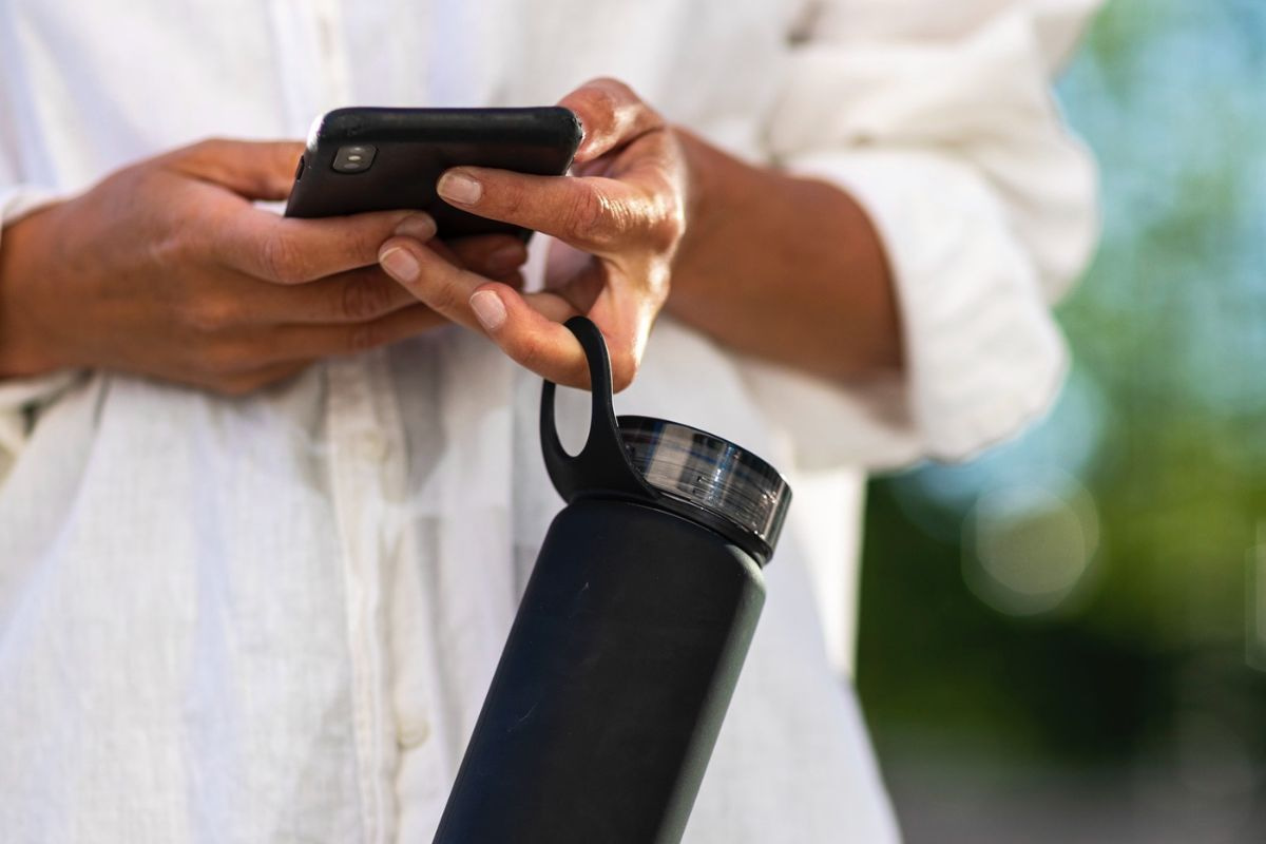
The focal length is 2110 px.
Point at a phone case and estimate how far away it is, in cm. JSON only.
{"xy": [425, 159], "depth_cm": 65.3}
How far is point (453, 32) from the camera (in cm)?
83.8
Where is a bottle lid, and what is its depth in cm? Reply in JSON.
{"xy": [709, 476], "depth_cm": 65.4}
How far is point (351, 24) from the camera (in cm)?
82.3
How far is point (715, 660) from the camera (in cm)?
64.5
